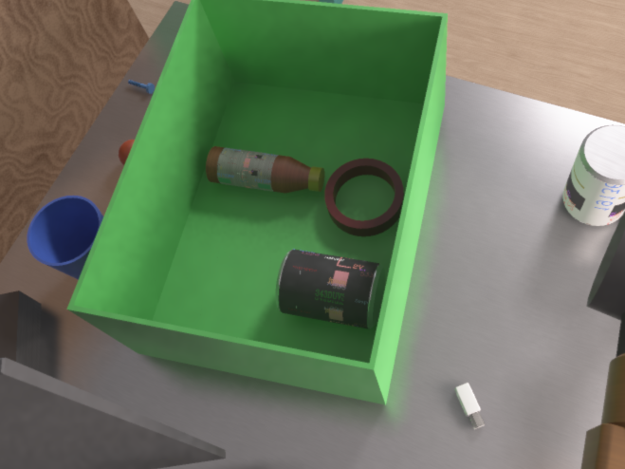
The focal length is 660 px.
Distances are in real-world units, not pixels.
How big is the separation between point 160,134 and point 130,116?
0.214 metres

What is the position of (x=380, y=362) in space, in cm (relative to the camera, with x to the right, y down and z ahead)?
(6.4, 11.9, 61.7)

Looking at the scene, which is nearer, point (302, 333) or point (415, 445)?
point (415, 445)

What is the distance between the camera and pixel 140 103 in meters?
0.956

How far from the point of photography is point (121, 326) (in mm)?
662

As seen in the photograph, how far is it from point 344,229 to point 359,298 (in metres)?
0.129

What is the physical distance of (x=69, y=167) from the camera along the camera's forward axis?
0.929 meters

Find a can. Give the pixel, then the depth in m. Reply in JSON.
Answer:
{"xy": [330, 288], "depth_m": 0.714}

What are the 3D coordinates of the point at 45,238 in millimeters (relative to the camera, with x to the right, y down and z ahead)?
(-307, 5, 784)

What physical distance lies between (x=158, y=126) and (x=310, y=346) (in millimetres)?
301

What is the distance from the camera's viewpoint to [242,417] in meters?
0.748

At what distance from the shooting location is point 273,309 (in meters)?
0.792

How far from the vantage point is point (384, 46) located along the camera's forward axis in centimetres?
79.1

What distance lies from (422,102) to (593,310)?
1.122 ft

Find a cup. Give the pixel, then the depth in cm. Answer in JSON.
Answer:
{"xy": [64, 234], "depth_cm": 81.0}

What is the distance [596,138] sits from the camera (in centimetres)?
69.8

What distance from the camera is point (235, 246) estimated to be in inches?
32.86

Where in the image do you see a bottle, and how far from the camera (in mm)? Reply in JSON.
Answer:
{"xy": [262, 171], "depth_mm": 822}
